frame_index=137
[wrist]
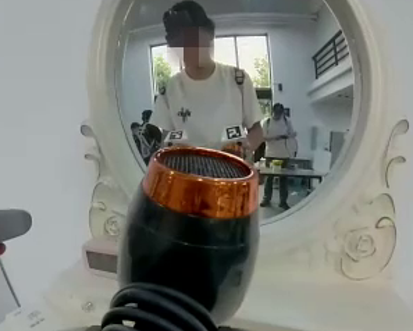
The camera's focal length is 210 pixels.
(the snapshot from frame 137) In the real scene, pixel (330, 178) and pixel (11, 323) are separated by 74.2cm, point to point.
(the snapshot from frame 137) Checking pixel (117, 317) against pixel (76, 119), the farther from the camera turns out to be pixel (76, 119).
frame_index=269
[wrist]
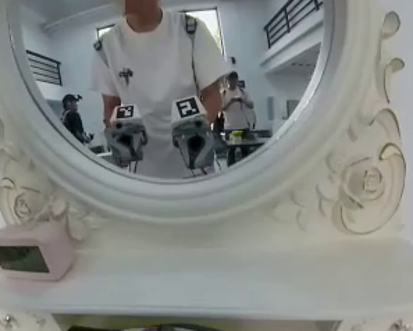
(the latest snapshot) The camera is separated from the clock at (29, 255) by 19.8cm.
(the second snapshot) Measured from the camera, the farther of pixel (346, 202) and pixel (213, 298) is pixel (346, 202).
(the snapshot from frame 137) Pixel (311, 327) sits 26.9cm from the camera.
